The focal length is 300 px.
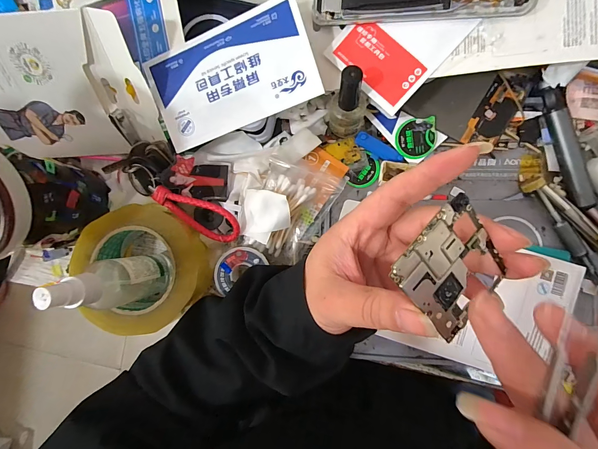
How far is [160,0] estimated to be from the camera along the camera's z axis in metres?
0.26

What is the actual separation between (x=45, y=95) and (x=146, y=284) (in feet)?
0.63

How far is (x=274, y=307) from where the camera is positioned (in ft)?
0.73

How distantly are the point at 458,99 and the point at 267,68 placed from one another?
0.590ft

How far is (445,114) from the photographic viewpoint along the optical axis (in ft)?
0.94

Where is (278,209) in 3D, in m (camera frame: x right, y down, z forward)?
(-0.019, -0.014, 0.284)

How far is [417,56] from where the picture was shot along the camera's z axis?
24.9cm

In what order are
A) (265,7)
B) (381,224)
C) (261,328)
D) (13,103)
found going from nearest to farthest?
(381,224), (261,328), (265,7), (13,103)

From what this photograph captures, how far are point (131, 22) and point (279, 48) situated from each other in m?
0.14

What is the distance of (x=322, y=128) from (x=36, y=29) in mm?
248

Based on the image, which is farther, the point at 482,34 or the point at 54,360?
the point at 54,360

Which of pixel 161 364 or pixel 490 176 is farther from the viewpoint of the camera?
pixel 490 176

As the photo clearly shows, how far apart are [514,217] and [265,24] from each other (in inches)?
11.37

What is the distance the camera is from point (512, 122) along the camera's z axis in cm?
29.2

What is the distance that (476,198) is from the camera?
0.30m

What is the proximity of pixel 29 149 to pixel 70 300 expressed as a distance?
17.9 cm

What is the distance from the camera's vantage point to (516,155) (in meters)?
0.30

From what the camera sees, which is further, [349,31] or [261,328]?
[349,31]

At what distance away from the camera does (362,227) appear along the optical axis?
192mm

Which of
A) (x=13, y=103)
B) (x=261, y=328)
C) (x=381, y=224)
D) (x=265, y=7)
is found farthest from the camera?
(x=13, y=103)

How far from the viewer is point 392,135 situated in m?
0.29

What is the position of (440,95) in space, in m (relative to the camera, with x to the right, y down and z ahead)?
(0.133, -0.121, 0.285)

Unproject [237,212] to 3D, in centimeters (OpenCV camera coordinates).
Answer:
(-6.1, -1.2, 30.5)
